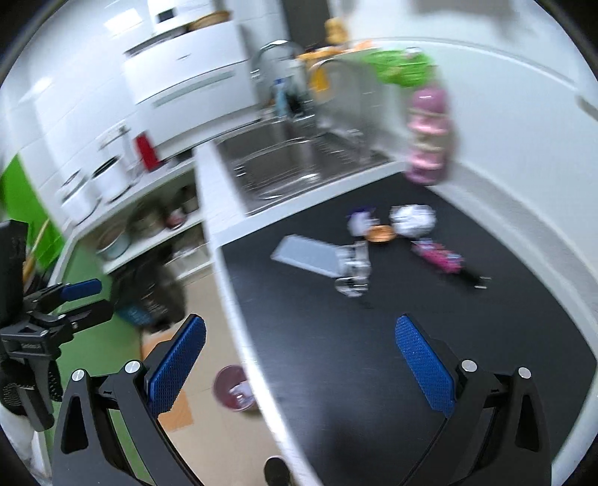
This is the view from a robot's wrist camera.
straight-line distance the steel sink seen at (x=283, y=168) to the flat grey box seen at (x=307, y=256): 535 mm
closest between the steel sink seen at (x=283, y=168) and the pink bin seen at (x=234, y=389): the steel sink
true distance the orange lid seen at (x=379, y=235) to the pink bottle seen at (x=428, y=135): 240 mm
estimated depth of the orange lid seen at (x=379, y=235): 347 mm
line length the spot at pixel (x=490, y=326) to the pink wrapper seen at (x=437, y=256): 131 mm
